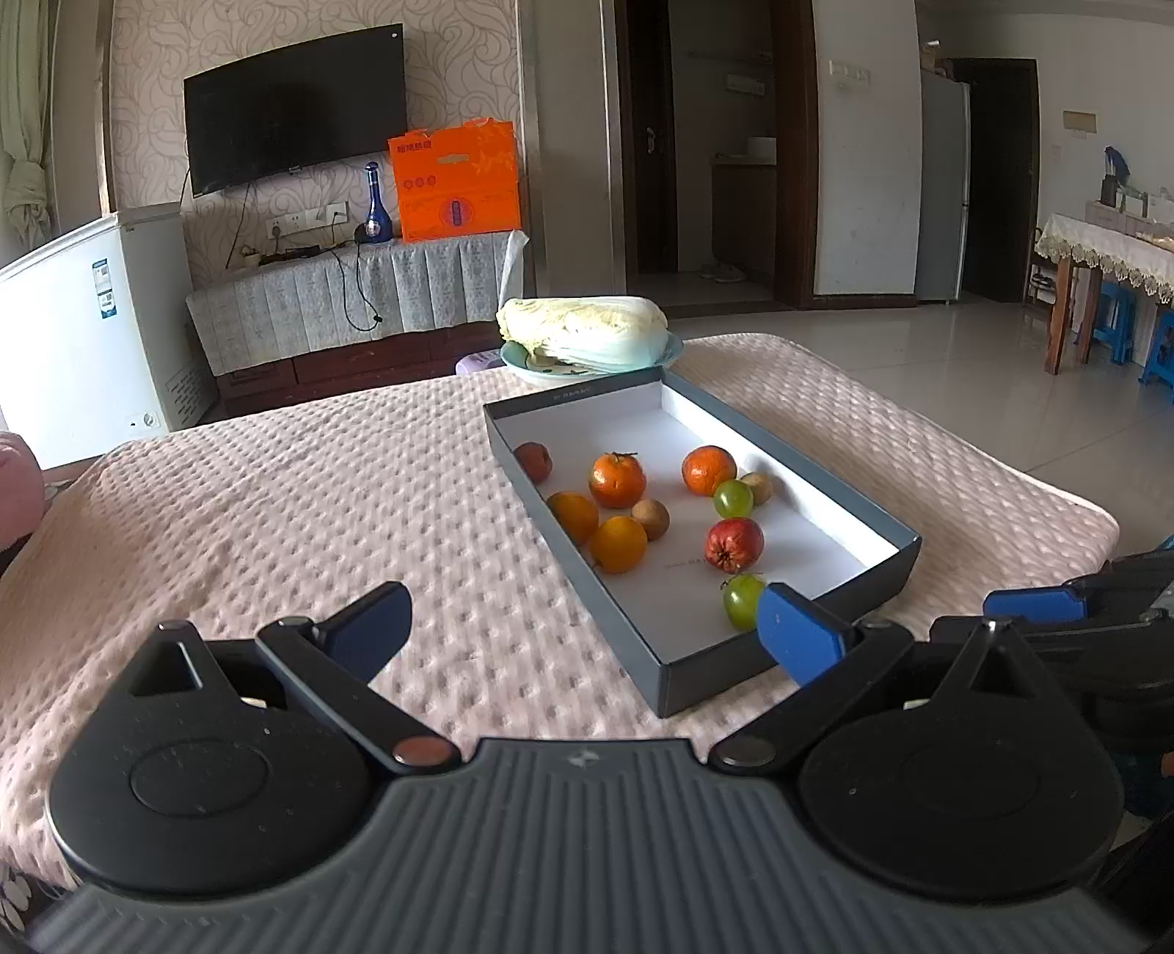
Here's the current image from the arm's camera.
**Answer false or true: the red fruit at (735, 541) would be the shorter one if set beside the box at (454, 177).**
true

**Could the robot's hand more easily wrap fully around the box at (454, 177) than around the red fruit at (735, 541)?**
no

